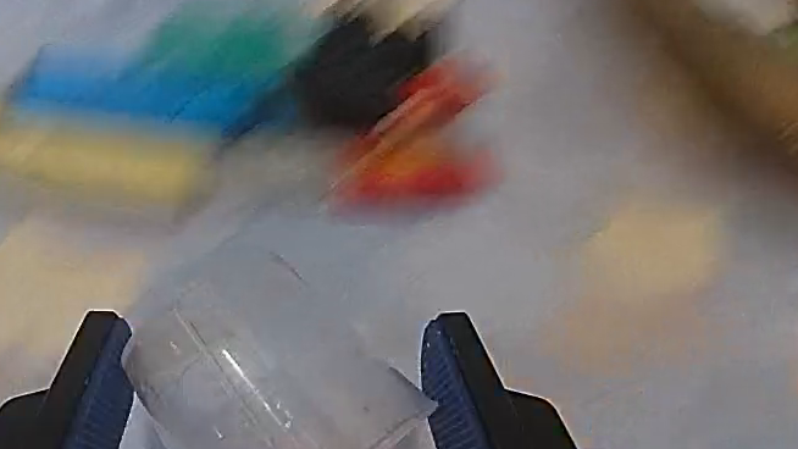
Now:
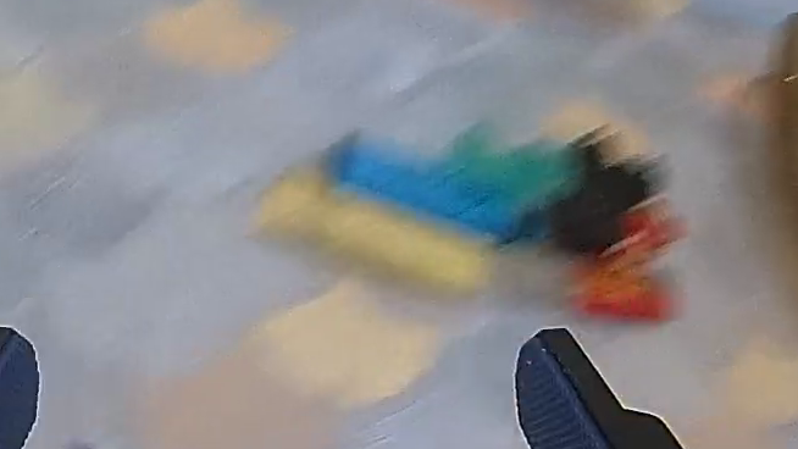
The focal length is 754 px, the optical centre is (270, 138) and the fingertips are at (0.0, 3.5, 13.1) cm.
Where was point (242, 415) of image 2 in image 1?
out of view
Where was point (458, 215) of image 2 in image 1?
[171, 114]
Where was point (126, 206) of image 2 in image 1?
out of view
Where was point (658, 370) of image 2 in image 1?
[476, 257]
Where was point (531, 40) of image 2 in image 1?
out of view
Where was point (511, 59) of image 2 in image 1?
out of view
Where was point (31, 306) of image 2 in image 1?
out of view
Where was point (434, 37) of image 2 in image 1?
out of view
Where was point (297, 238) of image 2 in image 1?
out of view
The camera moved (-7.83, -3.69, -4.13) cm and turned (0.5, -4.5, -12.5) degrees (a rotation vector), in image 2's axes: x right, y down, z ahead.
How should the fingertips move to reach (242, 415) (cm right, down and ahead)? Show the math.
Same point in image 1: out of view, so can't triangulate
Depth ≈ 20.7 cm
Right of the camera ≈ -0.8 cm
Down from the camera ≈ 8.0 cm
Offset = (right, down, depth) − fingertips = (-0.8, 8.0, 20.7) − (0.0, 3.5, 13.1) = (-0.8, 4.5, 7.6) cm
Between the fingers? no
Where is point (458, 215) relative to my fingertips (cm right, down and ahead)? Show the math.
Same point in image 1: (171, 114)
Lens distortion: small
Without the rotation = (171, 114) rotated by (-0.5, 4.5, 12.5) degrees = (237, 106)
Shift in x = 237 − 458 = -221 px
Pixels from centre = 237 − 270 = -33 px
Depth = (focal length × move right − pixels from centre × move ahead) / shift = (754 × (-7.83) − (-33) × (-4.13)) / (-221) = (-5903.82 − 136.29) / (-221) = -6040.11 / (-221) = 27.3 cm
Right of the camera ≈ 7.0 cm
Down from the camera ≈ 2.8 cm
Offset = (right, down, depth) − fingertips = (7.0, 2.8, 27.3) − (0.0, 3.5, 13.1) = (7.0, -0.7, 14.2) cm
Between the fingers? no
